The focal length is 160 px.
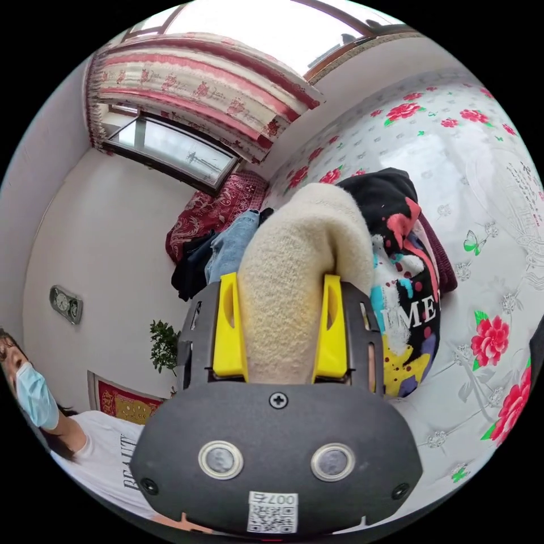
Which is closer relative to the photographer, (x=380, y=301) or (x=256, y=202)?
(x=380, y=301)

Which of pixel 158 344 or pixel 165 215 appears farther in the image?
pixel 165 215

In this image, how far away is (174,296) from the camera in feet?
4.986

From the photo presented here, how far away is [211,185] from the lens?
4.345 ft

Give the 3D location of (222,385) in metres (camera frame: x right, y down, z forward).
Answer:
(-0.019, 0.039, 0.048)

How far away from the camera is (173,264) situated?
5.025 ft

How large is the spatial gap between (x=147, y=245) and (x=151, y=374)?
140.1 centimetres

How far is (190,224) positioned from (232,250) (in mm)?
1198

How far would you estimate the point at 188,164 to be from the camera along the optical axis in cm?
125.9

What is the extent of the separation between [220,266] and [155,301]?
1501 mm

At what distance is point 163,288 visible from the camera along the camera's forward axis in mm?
1463

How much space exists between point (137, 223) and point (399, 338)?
82.90 inches

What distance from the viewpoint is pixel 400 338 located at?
5.29 inches

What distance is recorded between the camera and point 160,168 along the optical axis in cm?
106.5

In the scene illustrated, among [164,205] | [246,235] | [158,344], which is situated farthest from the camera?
[164,205]

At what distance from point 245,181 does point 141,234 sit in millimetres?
1266

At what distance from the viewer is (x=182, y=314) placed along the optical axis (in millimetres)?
1535

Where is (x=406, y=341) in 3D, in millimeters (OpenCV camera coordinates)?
(146, 71, 130)

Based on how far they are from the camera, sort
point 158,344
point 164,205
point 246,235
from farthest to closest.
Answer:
point 164,205, point 158,344, point 246,235

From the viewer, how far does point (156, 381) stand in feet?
4.035

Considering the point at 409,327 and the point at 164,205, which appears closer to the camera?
the point at 409,327

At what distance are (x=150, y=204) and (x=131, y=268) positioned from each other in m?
0.744

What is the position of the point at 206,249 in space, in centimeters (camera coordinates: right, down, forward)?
(-32.8, -13.2, 72.5)
